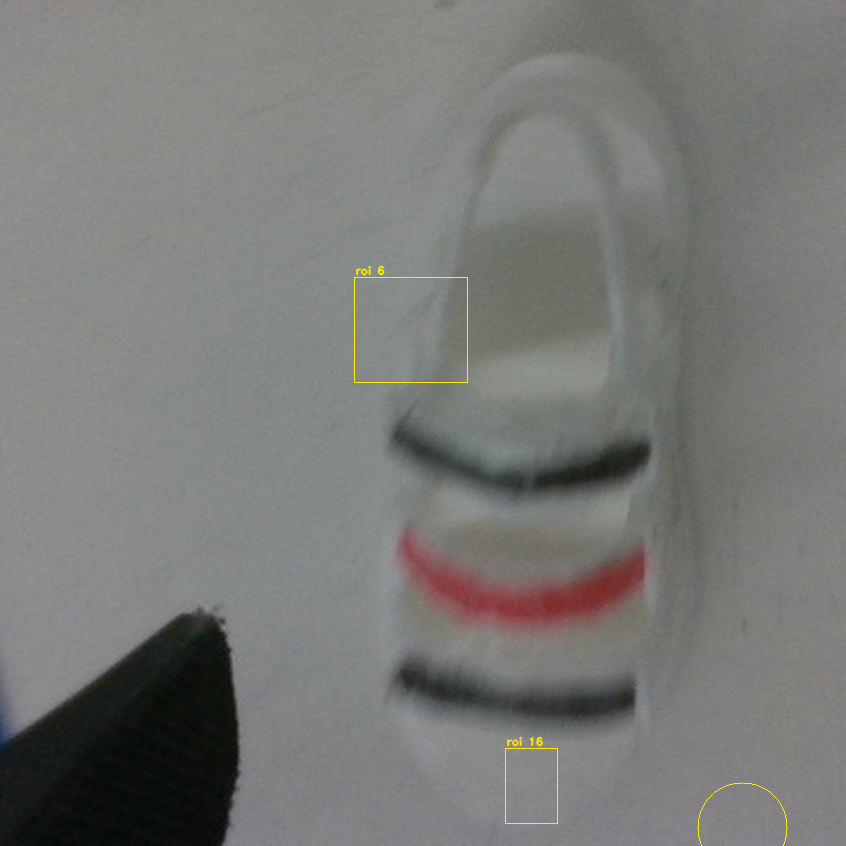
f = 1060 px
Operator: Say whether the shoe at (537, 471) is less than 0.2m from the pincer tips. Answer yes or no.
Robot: yes
